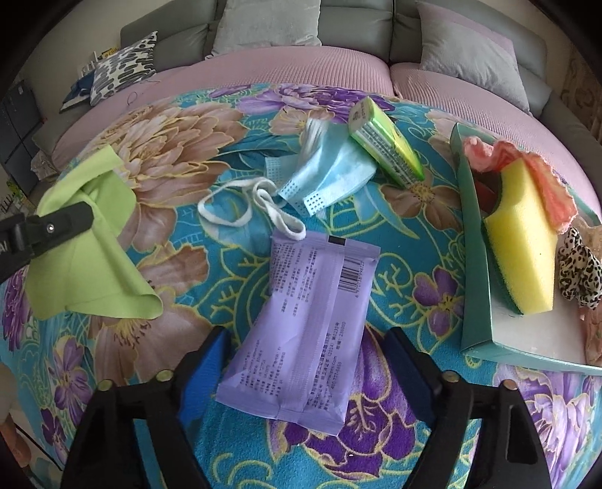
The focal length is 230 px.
> the depth at the green tissue pack near (388, 151)?
Around 5 in
> Estimate how far from the lens the blue face mask near (327, 173) is.
Around 5 in
> need width of the purple wipes packet near (305, 324)
Around 2 in
> Depth to the teal tray near (474, 263), please.
Around 4 in
